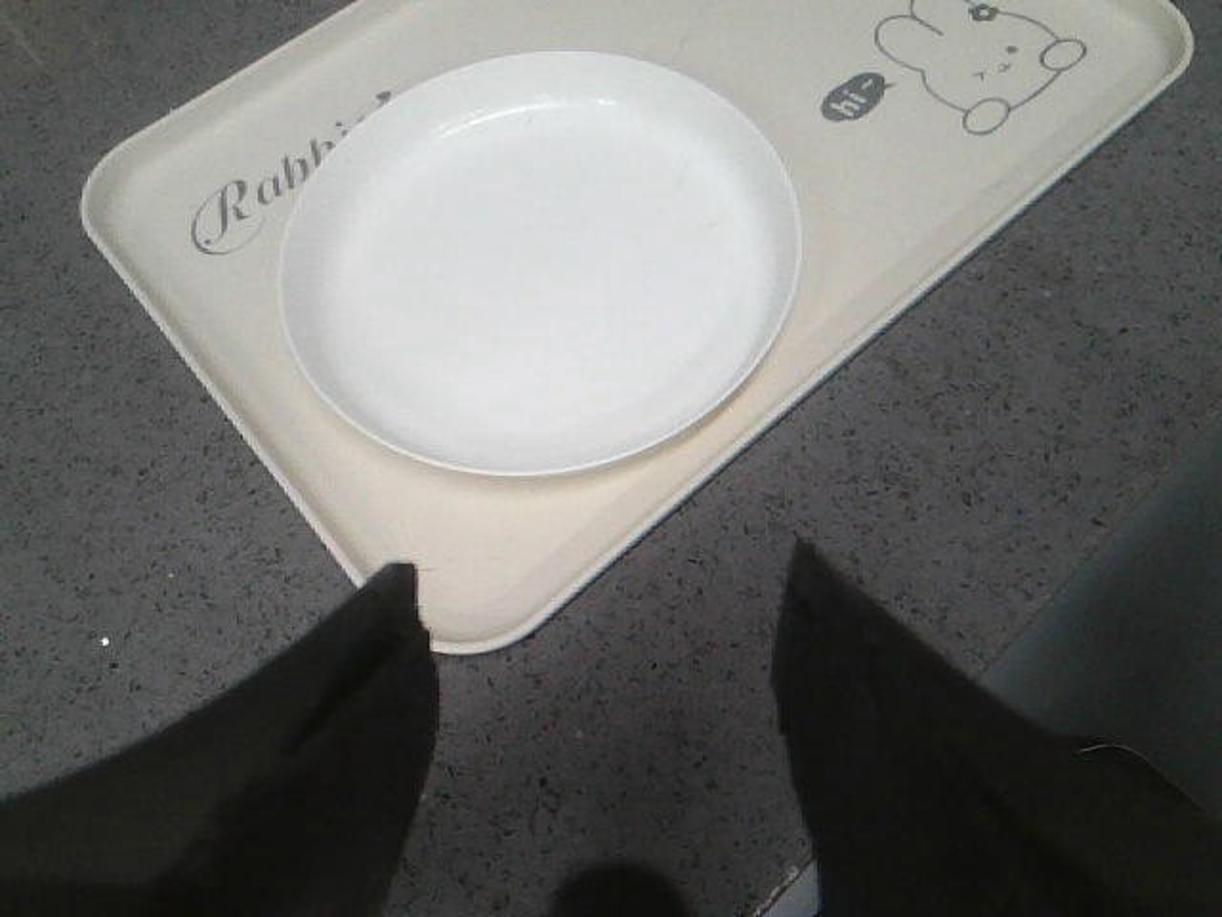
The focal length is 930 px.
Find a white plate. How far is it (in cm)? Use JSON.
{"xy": [541, 258], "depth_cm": 34.8}
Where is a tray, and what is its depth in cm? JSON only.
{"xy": [919, 119], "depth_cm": 36.5}
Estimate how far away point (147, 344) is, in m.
0.348
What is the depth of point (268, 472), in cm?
31.8
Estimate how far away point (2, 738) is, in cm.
28.3
